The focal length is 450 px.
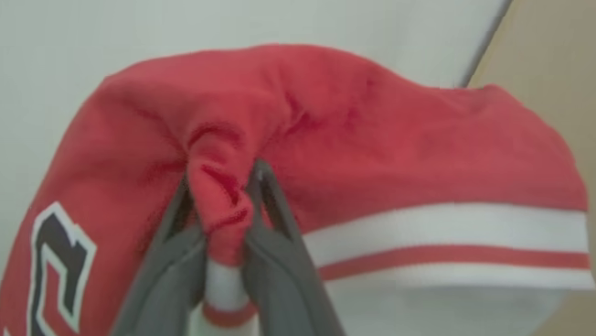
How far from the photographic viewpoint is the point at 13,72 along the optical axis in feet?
1.331

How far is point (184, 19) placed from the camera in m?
0.509

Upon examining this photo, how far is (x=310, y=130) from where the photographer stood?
0.428 ft

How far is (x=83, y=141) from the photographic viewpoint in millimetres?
121

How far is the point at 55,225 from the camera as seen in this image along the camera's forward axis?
4.64 inches

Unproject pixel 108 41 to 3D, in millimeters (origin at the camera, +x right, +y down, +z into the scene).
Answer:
(-209, -141, 461)

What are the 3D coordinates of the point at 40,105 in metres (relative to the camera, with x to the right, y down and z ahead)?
(-0.279, -0.068, 0.442)

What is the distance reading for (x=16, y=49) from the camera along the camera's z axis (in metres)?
0.398

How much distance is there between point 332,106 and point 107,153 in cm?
6.5

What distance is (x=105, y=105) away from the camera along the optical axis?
0.399 ft

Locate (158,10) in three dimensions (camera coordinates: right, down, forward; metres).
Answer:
(-0.158, -0.180, 0.483)

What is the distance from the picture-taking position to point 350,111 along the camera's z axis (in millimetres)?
133

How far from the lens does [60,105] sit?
45.6 cm
